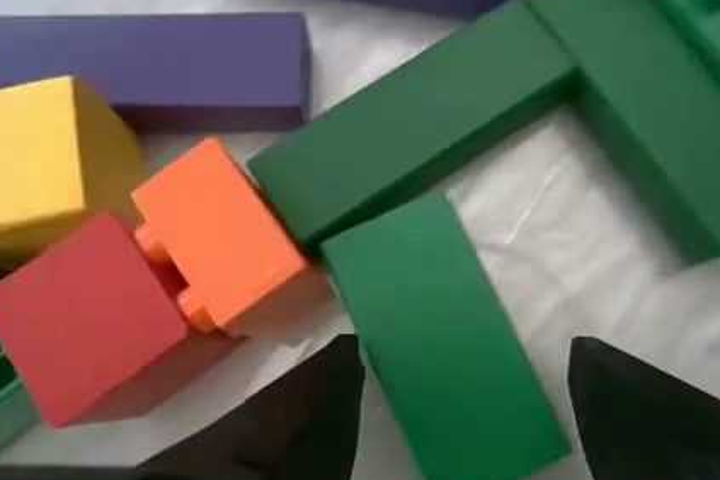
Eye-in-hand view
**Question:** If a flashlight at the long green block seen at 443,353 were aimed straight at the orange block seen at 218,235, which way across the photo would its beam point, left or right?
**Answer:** left

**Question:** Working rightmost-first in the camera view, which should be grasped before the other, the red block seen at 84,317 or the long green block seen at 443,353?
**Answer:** the long green block

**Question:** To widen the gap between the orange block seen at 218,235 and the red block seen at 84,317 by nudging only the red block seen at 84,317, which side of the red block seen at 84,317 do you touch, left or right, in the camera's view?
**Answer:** right

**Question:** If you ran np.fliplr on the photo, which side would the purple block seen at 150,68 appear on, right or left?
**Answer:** right

